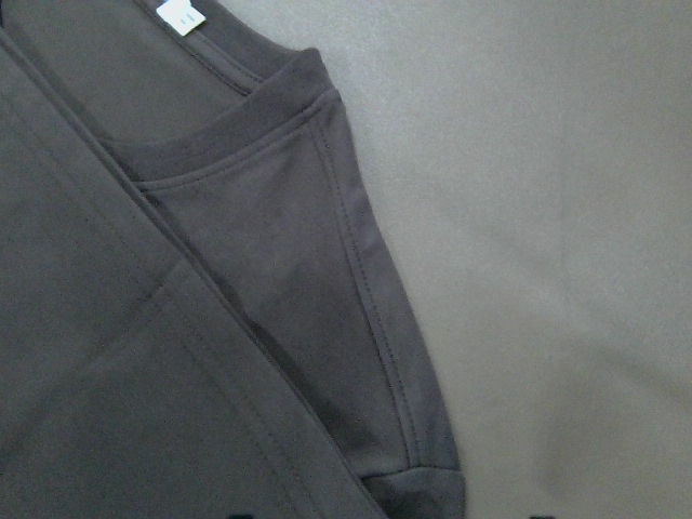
> Would you say the spot at column 628, row 305 sits under 9.7 in away from the camera? Return JSON.
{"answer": true}
> What's the distance to the spot at column 364, row 110 from the camera position (inches)? Roughly is fine. Return JSON.
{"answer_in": 7}
> Please report the distance between the lens and the spot at column 403, row 62. In inches, please. Roughly is fine. Return JSON.
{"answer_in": 7}
> Depth ordering question: the spot at column 563, row 376 in front of the spot at column 22, row 250 relative to the camera? Return JSON.
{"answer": true}
